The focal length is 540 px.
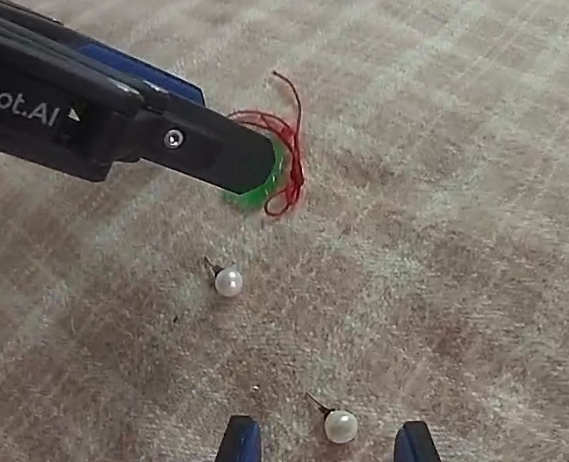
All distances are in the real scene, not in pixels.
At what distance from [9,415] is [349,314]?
0.115 m

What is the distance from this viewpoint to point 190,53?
0.825 ft

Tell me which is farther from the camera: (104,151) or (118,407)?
(118,407)

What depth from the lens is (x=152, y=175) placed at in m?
0.205

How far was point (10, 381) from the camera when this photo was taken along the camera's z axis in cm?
16.1

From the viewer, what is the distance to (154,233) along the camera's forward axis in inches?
7.35

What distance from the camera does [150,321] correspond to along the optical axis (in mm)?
166

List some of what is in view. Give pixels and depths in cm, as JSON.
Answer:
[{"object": "pearl earring", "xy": [341, 427], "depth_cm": 13.7}]

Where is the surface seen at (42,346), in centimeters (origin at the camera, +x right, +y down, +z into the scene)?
(-8.2, 3.7, 16.7)

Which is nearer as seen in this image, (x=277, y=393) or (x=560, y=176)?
(x=277, y=393)

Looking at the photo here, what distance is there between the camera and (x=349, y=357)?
0.492 ft

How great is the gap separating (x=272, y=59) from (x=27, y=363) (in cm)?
16.3

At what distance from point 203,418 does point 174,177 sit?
93mm

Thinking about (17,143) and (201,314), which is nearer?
(17,143)

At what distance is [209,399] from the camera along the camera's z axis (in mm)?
148

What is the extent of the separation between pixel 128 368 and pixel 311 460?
2.47 inches

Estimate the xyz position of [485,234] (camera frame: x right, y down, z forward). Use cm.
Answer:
(6.5, 0.0, 16.8)

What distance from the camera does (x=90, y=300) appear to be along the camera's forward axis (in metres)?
0.175
